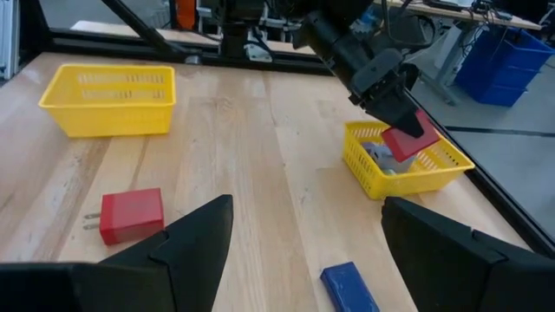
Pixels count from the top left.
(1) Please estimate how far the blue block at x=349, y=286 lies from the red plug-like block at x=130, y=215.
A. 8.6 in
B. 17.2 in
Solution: A
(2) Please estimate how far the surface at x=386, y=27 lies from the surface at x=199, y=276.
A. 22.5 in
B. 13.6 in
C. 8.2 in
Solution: B
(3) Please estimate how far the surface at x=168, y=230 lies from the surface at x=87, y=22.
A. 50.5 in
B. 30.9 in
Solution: B
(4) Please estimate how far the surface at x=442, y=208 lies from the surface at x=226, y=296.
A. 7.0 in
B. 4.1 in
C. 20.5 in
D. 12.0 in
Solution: D
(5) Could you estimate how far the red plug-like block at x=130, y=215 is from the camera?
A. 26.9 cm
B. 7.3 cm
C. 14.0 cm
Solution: A
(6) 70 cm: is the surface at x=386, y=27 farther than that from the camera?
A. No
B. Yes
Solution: A
